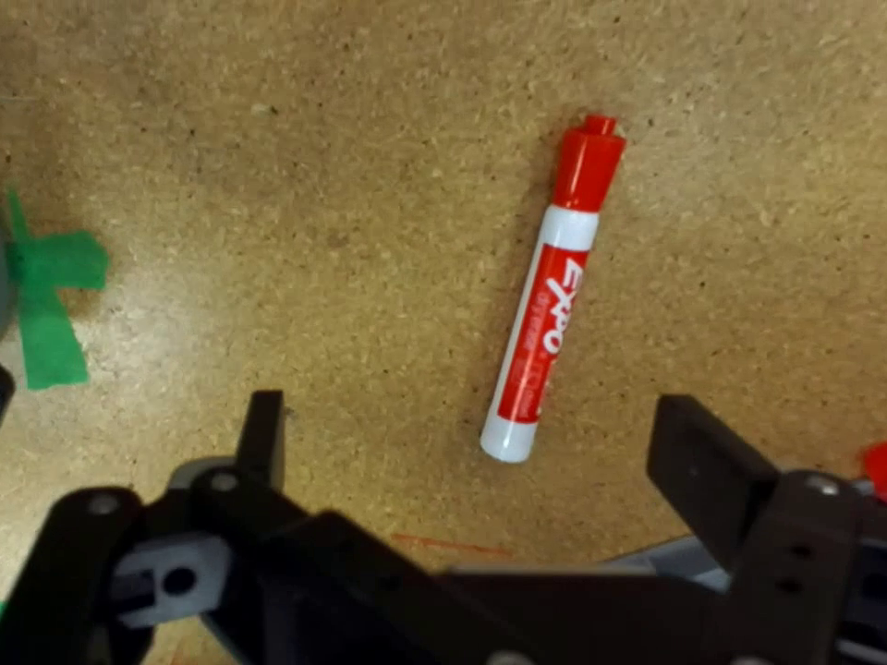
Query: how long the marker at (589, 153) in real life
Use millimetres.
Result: about 121 millimetres
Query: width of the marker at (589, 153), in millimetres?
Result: about 16 millimetres
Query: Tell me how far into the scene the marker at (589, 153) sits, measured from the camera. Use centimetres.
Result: about 20.4 centimetres
